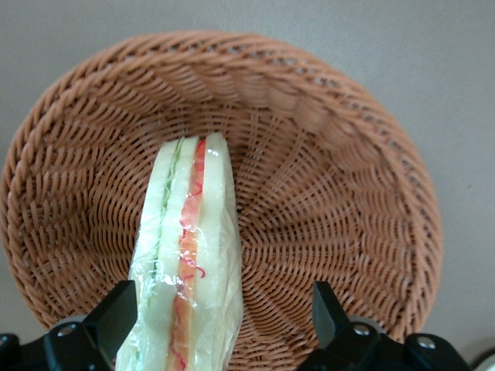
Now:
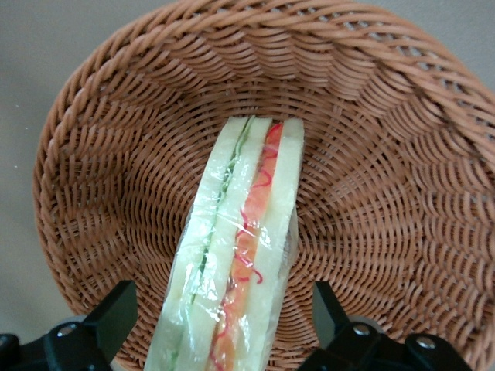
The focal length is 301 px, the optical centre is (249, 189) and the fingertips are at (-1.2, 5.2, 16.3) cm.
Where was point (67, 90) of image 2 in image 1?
[14, 147]
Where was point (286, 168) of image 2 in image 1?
[213, 175]
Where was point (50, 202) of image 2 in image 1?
[20, 249]
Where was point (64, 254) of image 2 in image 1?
[43, 295]
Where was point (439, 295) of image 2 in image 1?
[381, 260]
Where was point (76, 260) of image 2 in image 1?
[56, 298]
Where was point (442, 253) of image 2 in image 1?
[373, 222]
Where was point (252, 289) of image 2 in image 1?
[197, 283]
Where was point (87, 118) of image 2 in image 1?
[38, 167]
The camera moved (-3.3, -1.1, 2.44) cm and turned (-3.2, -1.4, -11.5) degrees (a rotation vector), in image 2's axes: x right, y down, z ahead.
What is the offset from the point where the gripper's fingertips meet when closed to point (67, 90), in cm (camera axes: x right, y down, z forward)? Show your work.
Match in image 1: (14, 147)
Lens distortion: small
Without the rotation = (14, 147) rotated by (3.2, 1.4, 11.5) degrees = (37, 85)
Shift in x = 37 - 67 = -30 px
Pixels from centre = 37 - 249 = -212 px
Depth = (focal length * move right - pixels from centre * move ahead) / shift = (301 * (-3.3) - (-212) * 2.44) / (-30) = (-993.3 - (-517.28)) / (-30) = -476.02 / (-30) = 15.9 cm
Right of the camera = (x - centre x) * depth / focal length = (67 - 249) * 15.9 / 301 = -9.6 cm
Down from the camera = (y - centre y) * depth / focal length = (90 - 189) * 15.9 / 301 = -5.2 cm
Offset = (right, down, depth) - fingertips = (-9.6, -5.2, 15.9) - (-1.2, 5.2, 16.3) = (-8.4, -10.4, -0.4) cm
Between the fingers? no
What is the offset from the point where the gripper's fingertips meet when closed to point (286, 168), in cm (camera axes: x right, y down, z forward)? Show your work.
Match in image 1: (213, 175)
Lens distortion: small
Without the rotation = (213, 175) rotated by (3.2, 1.4, 11.5) degrees = (225, 152)
Shift in x = 225 - 286 = -61 px
Pixels from centre = 225 - 249 = -24 px
Depth = (focal length * move right - pixels from centre * move ahead) / shift = (301 * (-3.3) - (-24) * 2.44) / (-61) = (-993.3 - (-58.56)) / (-61) = -934.74 / (-61) = 15.3 cm
Right of the camera = (x - centre x) * depth / focal length = (286 - 249) * 15.3 / 301 = 1.9 cm
Down from the camera = (y - centre y) * depth / focal length = (168 - 189) * 15.3 / 301 = -1.1 cm
Offset = (right, down, depth) - fingertips = (1.9, -1.1, 15.3) - (-1.2, 5.2, 16.3) = (3.1, -6.3, -1.0) cm
Between the fingers? no
